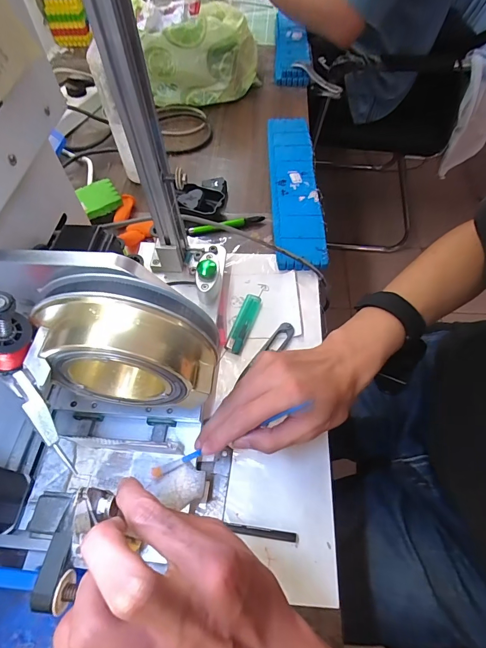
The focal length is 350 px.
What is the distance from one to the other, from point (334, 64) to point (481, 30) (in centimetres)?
33.3

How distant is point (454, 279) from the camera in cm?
35.4

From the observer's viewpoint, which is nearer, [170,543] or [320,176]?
[170,543]

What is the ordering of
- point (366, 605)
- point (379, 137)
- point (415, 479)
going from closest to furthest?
point (366, 605), point (415, 479), point (379, 137)

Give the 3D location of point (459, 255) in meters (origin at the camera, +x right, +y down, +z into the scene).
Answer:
(0.218, -0.069, 0.355)

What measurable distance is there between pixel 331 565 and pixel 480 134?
47.24 inches

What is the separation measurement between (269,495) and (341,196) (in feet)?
5.200

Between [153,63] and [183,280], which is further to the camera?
[153,63]

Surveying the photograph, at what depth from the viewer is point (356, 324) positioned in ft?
1.112

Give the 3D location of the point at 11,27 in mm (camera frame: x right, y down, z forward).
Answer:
(-163, -209, 249)

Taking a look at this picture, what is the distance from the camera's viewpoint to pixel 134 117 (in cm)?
29.5

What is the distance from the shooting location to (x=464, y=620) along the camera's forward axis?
369 millimetres

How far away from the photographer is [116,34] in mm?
241

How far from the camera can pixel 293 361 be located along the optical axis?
281mm

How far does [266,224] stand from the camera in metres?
0.524

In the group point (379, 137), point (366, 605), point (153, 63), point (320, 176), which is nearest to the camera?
point (366, 605)

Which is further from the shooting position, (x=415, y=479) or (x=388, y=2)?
(x=388, y=2)

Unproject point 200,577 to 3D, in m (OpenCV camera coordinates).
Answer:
(-0.019, 0.116, 0.161)

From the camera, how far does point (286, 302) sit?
0.438 m

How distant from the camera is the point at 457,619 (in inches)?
14.62

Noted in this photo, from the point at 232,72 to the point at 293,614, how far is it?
78.9 cm

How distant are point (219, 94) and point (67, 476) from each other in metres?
0.693

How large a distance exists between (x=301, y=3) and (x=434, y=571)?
3.304 feet
